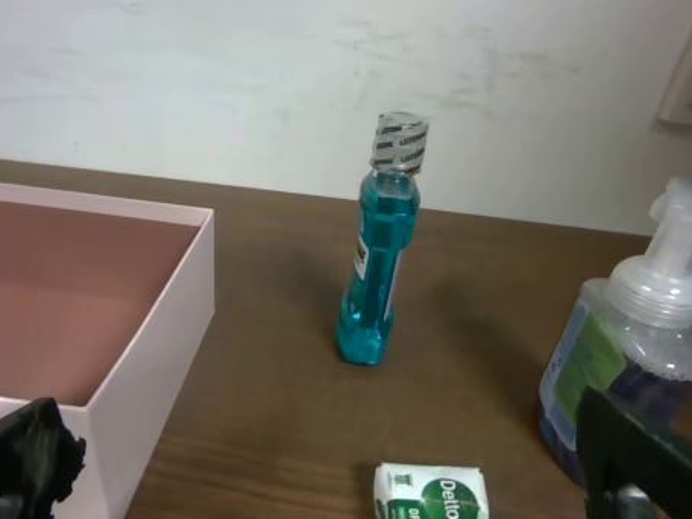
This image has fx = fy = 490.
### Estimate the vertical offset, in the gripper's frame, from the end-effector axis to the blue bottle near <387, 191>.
Down by 2.4 cm

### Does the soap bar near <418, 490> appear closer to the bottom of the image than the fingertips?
Yes

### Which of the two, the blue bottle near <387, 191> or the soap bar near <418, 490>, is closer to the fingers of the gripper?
The soap bar

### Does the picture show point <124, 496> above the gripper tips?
No

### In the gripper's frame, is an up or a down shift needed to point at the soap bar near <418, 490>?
Down

